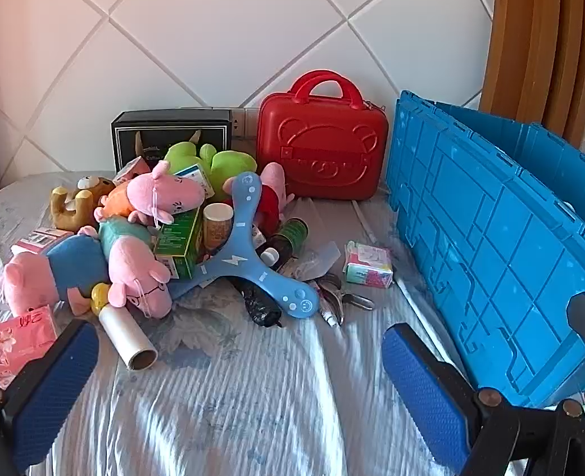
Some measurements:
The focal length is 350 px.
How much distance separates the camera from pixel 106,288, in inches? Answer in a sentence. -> Pixel 106,288 has a depth from the camera of 17.1 in.
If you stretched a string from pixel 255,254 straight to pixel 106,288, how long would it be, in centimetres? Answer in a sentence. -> Pixel 255,254 and pixel 106,288 sit about 23.3 cm from each other.
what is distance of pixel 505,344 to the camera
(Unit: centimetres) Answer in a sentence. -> From the lens, pixel 505,344 is about 32.8 cm away.
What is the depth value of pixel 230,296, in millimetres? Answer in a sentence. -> The depth of pixel 230,296 is 547 mm.
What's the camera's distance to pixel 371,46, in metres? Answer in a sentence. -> Seen from the camera, pixel 371,46 lies at a depth of 0.786 m.
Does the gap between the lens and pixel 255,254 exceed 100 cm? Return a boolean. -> false
